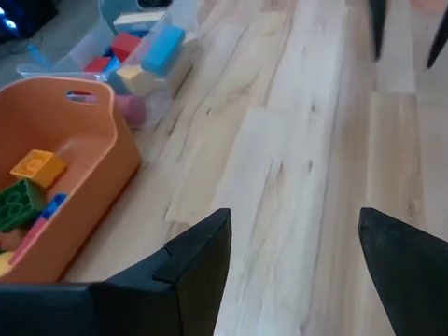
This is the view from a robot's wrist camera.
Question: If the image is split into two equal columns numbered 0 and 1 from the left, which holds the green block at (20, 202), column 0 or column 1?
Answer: column 0

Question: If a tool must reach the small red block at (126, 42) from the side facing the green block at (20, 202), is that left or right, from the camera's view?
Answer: left

